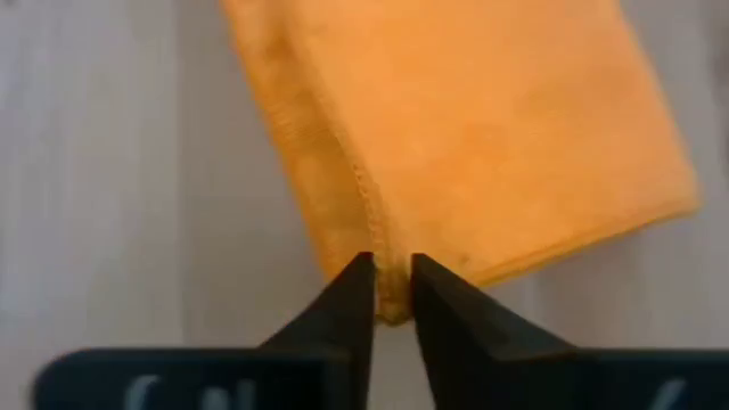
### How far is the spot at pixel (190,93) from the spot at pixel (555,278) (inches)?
About 6.5 inches

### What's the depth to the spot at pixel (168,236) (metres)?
About 0.141 metres

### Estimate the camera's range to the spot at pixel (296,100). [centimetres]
About 13.9 centimetres

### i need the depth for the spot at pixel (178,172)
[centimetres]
About 14.3 centimetres

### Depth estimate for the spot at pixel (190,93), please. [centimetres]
About 14.6 centimetres

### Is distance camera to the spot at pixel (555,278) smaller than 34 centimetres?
Yes

